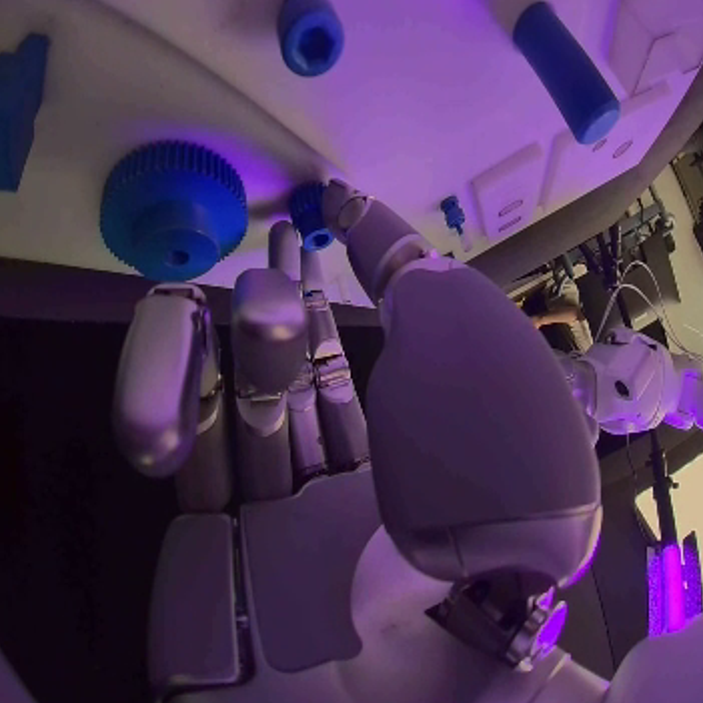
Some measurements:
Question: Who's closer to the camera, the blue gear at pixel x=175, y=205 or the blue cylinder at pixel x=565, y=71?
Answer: The blue cylinder

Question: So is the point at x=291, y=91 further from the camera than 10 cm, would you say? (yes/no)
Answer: No

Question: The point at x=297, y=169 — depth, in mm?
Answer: Roughly 103 mm

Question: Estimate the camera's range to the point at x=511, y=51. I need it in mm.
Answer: Roughly 58 mm

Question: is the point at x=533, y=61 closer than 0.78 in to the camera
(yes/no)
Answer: No

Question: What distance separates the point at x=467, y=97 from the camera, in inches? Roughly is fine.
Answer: Roughly 3 in

